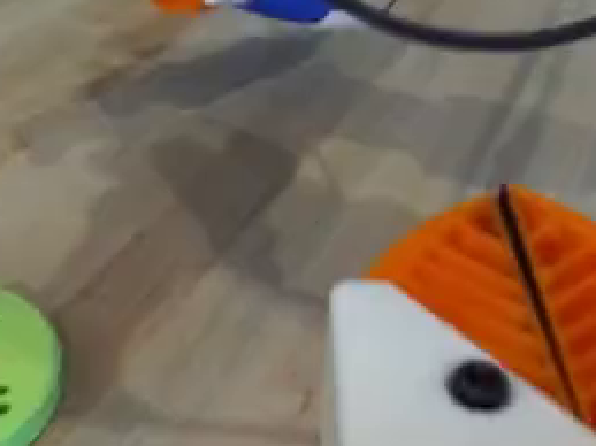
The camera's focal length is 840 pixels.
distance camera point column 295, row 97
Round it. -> 21 inches
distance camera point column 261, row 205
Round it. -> 18 inches
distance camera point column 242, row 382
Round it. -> 14 inches
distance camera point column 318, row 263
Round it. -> 16 inches
